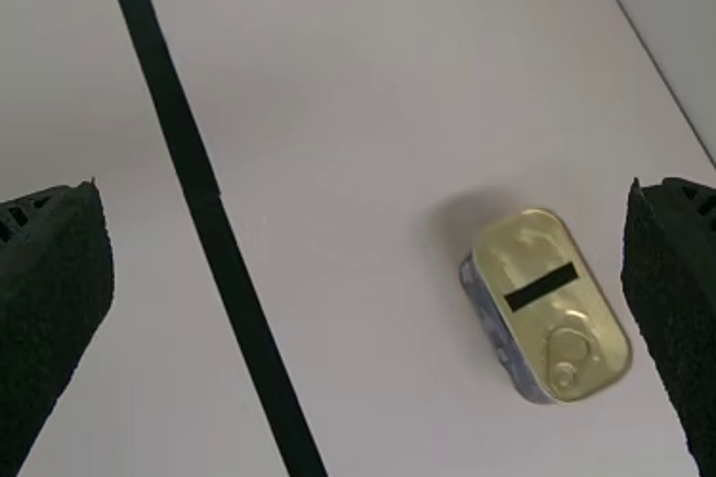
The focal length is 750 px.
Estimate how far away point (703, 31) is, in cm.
47.4
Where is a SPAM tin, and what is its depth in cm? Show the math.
Location: (545, 300)
Endpoints: (492, 221), (590, 396)
Size in the image = sqrt((590 - 492)^2 + (396 - 221)^2) = 201 px
True size: about 10.1 cm
Distance = focal length * true size / size in the image = 750 * 10.1 / 201 = 37.7 cm
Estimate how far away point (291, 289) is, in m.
0.417
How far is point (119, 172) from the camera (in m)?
0.424
